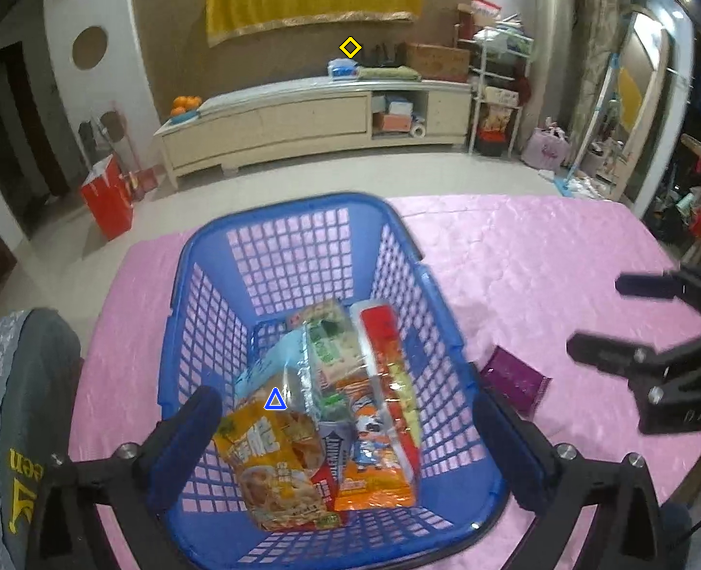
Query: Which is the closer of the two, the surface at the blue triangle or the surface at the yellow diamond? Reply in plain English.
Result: the surface at the blue triangle
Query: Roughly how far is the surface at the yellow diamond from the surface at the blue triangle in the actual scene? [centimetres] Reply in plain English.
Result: About 179.5 cm apart.
